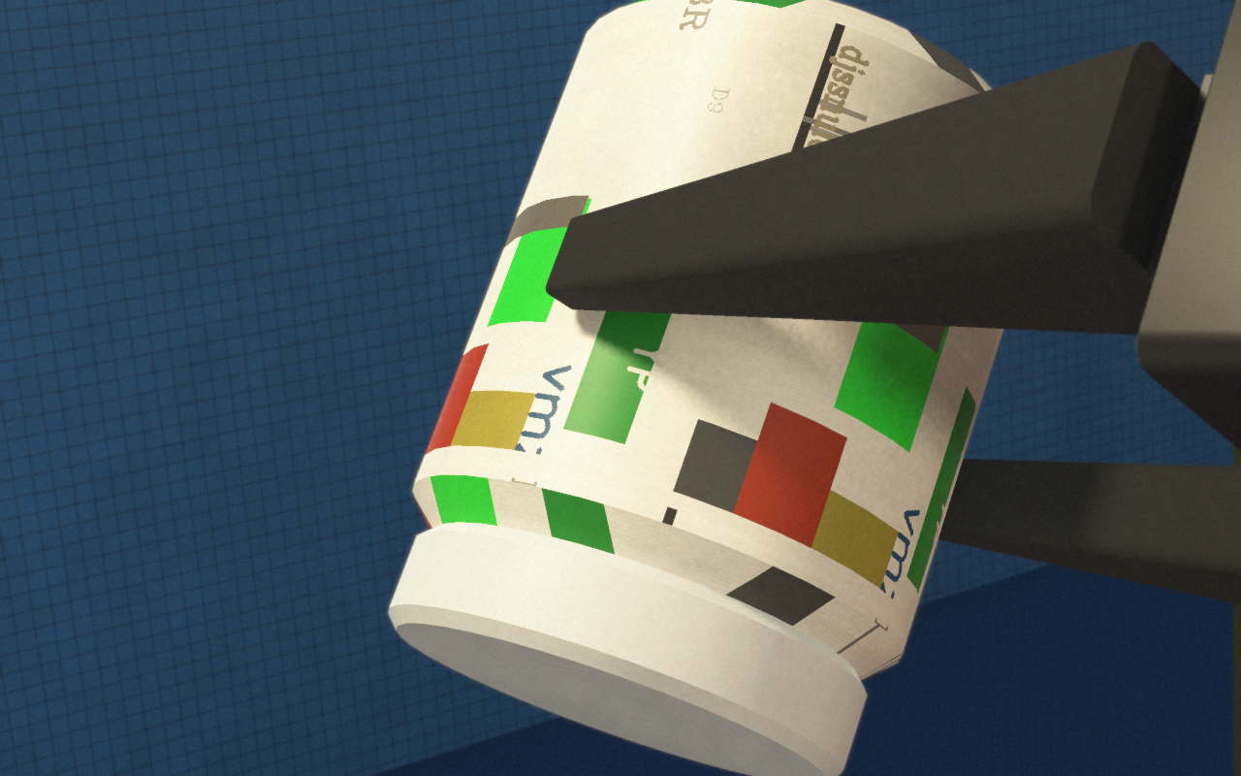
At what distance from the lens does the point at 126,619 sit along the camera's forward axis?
2.427m

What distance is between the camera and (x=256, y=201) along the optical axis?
2.423 meters

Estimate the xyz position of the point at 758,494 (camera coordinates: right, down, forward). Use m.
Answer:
(0.018, 0.014, 0.281)

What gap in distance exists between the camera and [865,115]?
0.295m

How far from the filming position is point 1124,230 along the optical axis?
20.0cm

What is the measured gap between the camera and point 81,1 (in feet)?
7.480

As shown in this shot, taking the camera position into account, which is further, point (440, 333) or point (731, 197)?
point (440, 333)

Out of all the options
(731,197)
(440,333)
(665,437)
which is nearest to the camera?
(731,197)

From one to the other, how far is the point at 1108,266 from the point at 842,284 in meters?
0.040

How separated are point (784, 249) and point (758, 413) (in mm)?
48

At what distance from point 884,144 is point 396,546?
7.850 feet

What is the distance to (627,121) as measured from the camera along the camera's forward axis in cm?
30.2

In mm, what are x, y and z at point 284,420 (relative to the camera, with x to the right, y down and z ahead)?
(-389, 38, 2488)

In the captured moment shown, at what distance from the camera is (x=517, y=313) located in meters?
0.300

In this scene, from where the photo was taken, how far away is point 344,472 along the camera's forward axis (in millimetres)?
2540

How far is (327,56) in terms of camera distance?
2438 mm

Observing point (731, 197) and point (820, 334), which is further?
point (820, 334)

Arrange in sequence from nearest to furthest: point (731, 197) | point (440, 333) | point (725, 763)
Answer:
point (731, 197) → point (725, 763) → point (440, 333)

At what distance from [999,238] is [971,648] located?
2737 millimetres

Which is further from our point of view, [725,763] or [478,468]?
[725,763]

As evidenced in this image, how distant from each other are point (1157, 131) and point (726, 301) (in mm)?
70

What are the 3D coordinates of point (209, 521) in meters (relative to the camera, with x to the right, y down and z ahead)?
(-0.470, 0.153, 2.460)
